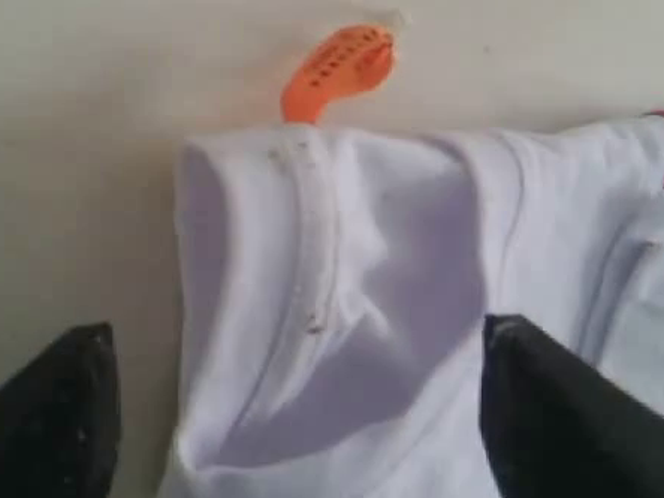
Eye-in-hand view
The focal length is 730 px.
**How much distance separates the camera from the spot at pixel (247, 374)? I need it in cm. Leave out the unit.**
14.8

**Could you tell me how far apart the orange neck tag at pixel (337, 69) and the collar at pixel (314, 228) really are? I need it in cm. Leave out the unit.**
5.1

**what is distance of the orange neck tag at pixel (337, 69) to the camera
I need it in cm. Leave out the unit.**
18.0

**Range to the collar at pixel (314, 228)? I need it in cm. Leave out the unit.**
14.9

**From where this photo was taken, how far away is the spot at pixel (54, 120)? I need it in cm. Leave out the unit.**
16.0

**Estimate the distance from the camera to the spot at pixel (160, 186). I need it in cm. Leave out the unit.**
17.6

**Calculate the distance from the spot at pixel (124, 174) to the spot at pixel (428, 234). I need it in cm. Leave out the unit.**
7.4

